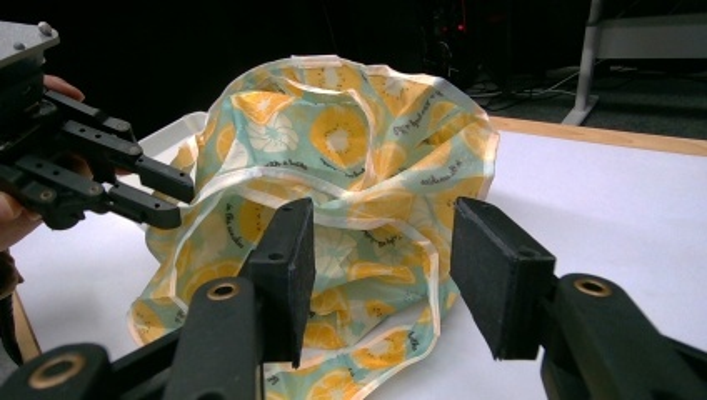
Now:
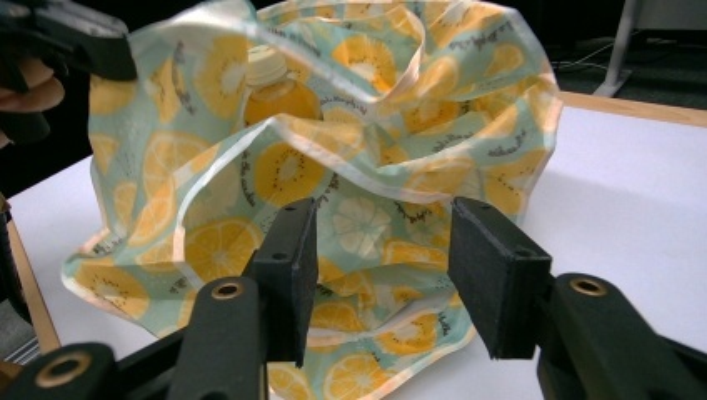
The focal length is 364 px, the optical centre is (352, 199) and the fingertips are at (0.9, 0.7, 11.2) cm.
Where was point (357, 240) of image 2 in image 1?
[325, 263]
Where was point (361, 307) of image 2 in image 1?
[339, 324]
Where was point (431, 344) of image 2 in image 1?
[401, 358]
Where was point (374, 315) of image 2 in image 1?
[351, 331]
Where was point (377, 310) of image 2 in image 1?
[353, 326]
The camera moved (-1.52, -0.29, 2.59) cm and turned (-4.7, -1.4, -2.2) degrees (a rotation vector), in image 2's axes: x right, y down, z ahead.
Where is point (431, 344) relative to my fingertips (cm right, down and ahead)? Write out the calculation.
In image 1: (401, 358)
Lens distortion: small
Without the rotation = (401, 358) rotated by (4.7, 1.4, 2.2) degrees = (403, 326)
Disparity in x = 403 − 431 = -28 px
Pixels from centre = 403 − 352 = 51 px
Depth = (focal length × move right − pixels from centre × move ahead) ÷ disparity = (364 × (-1.52) − 51 × 2.59) ÷ (-28) = (-553.28 − 132.09) ÷ (-28) = -685.37 ÷ (-28) = 24.5 cm
Right of the camera = (x − centre x) × depth ÷ focal length = (431 − 352) × 24.5 ÷ 364 = 5.3 cm
Down from the camera = (y − centre y) × depth ÷ focal length = (344 − 199) × 24.5 ÷ 364 = 9.8 cm
From the fingertips = (right, down, depth) − fingertips = (5.3, 9.8, 24.5) − (0.9, 0.7, 11.2) = (4.4, 9.1, 13.3) cm
Would the fingertips close on that exact spot? no
